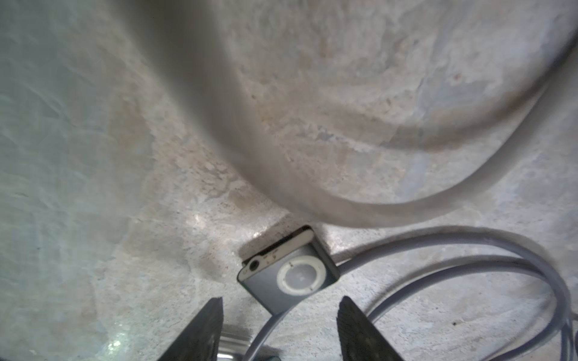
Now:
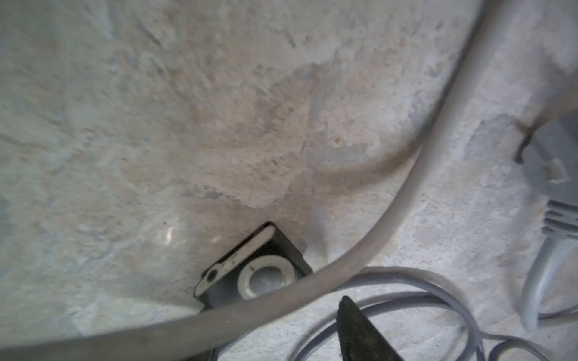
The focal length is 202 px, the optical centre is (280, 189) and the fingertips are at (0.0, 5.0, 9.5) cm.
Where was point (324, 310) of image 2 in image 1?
[405, 268]
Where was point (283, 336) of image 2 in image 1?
[360, 291]
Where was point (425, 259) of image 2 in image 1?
[523, 219]
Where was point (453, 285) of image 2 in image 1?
[547, 253]
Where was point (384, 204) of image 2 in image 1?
[490, 152]
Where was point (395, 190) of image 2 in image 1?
[506, 136]
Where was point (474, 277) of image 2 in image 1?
[573, 245]
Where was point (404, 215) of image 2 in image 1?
[509, 166]
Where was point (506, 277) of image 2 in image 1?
out of view
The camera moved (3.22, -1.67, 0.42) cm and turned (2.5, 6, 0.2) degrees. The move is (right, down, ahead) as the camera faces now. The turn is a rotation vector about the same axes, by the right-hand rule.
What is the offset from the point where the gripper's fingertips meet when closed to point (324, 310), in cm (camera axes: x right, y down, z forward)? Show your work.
In image 1: (405, 268)
Lens distortion: small
With the camera's turn undone = (405, 268) rotated by (-2.5, -6, -0.2) degrees = (380, 273)
Parallax in x = 380 - 324 = 56 px
Pixels from centre = 380 - 280 = 100 px
Depth = (focal length * move right - pixels from centre * move ahead) / parallax = (202 * 3.22 - 100 * 0.42) / 56 = (650.44 - 42) / 56 = 608.44 / 56 = 10.9 cm
Right of the camera ~ 2.4 cm
Down from the camera ~ 6.1 cm
Offset = (right, down, depth) - fingertips = (2.4, 6.1, 10.9) - (0.0, 5.0, 9.5) = (2.4, 1.1, 1.4) cm
Between the fingers? maybe
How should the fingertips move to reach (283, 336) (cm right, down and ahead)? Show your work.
In image 1: (360, 291)
Lens distortion: small
With the camera's turn undone = (360, 291) rotated by (-2.5, -6, -0.2) degrees = (338, 298)
Parallax in x = 338 - 283 = 55 px
Pixels from centre = 338 - 280 = 58 px
Depth = (focal length * move right - pixels from centre * move ahead) / parallax = (202 * 3.22 - 58 * 0.42) / 55 = (650.44 - 24.36) / 55 = 626.08 / 55 = 11.4 cm
Right of the camera ~ 0.1 cm
Down from the camera ~ 7.8 cm
Offset = (right, down, depth) - fingertips = (0.1, 7.8, 11.4) - (0.0, 5.0, 9.5) = (0.1, 2.8, 1.9) cm
Between the fingers? no
